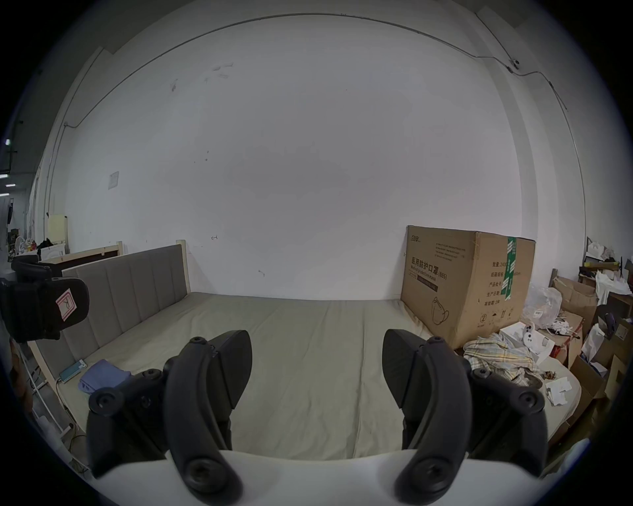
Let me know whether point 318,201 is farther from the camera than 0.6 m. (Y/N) Y
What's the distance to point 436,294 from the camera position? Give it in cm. 76.1 cm
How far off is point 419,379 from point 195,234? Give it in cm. 139.1 cm
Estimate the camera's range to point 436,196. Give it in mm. 1037 mm
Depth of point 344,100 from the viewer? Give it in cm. 95.4 cm
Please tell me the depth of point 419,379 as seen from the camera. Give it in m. 0.063 m
